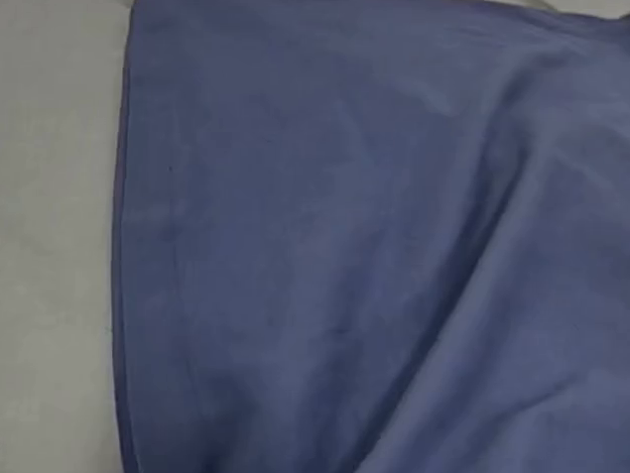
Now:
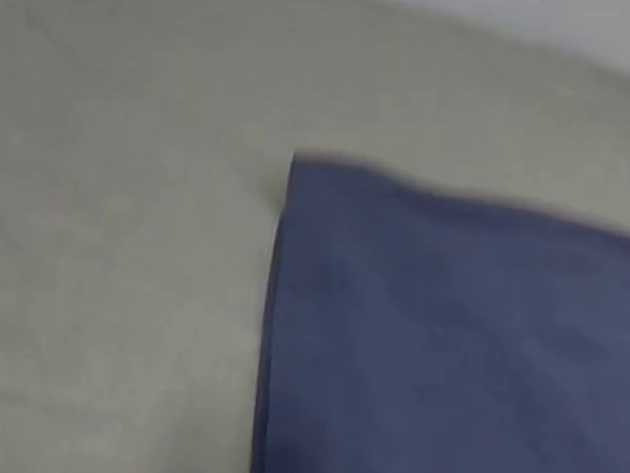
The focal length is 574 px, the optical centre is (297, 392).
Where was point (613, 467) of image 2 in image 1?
[368, 71]
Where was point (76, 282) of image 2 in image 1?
[5, 52]
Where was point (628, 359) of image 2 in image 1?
[385, 35]
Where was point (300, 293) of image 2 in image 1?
[150, 29]
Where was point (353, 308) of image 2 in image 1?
[184, 29]
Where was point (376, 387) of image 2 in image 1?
[200, 53]
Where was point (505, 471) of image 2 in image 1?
[287, 73]
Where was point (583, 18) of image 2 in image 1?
out of view
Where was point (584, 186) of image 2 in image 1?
out of view
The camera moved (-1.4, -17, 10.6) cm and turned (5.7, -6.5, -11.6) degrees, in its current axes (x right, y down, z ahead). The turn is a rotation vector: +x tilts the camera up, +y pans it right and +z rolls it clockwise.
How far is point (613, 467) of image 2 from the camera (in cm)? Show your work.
Match in image 1: (368, 71)
Lens distortion: too large to triangulate
Estimated depth ≈ 20.1 cm
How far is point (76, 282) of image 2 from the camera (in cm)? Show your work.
Match in image 1: (5, 52)
Lens distortion: too large to triangulate
Estimated depth ≈ 22.8 cm
